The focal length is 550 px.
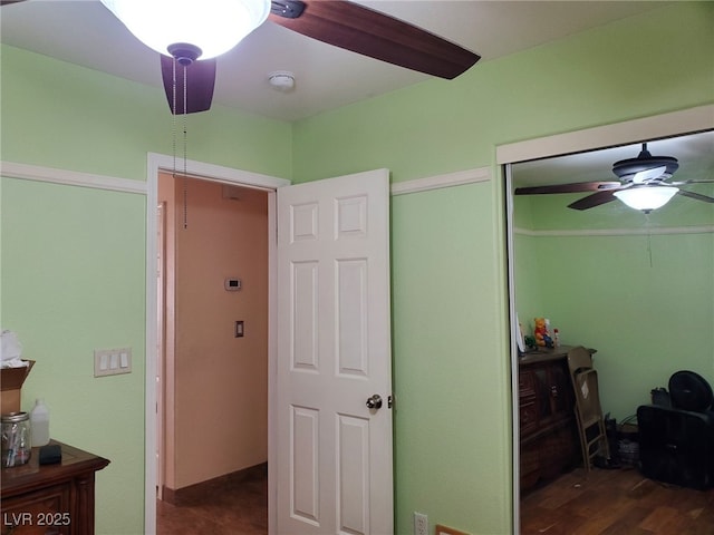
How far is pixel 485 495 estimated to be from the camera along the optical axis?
2307 mm

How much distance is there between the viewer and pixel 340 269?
2.70 meters

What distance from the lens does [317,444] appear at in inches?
110

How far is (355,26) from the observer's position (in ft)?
4.11

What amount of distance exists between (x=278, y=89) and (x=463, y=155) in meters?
0.93

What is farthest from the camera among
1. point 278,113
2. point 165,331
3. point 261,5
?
point 165,331

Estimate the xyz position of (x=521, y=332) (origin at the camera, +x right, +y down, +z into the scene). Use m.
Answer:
(0.69, 0.27, 2.29)

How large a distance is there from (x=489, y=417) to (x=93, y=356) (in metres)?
1.70

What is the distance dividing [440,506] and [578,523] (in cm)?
59

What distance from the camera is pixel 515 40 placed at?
2117 mm

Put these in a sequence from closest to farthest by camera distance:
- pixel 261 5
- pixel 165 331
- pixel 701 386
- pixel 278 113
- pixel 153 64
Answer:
1. pixel 261 5
2. pixel 701 386
3. pixel 153 64
4. pixel 278 113
5. pixel 165 331

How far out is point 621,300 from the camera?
6.73 feet

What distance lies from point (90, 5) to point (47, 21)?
23 cm

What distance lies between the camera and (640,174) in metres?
1.99

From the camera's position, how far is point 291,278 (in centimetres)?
290

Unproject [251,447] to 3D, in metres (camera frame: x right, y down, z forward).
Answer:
(-0.77, 1.31, 3.97)

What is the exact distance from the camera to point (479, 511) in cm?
232

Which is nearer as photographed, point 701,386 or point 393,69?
point 701,386

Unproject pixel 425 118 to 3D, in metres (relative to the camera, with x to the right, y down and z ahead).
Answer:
(0.32, -0.69, 2.55)

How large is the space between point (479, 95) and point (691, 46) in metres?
0.80

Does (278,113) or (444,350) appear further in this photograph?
(278,113)

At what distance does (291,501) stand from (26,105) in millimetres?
2234

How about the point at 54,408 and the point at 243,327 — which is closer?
the point at 54,408
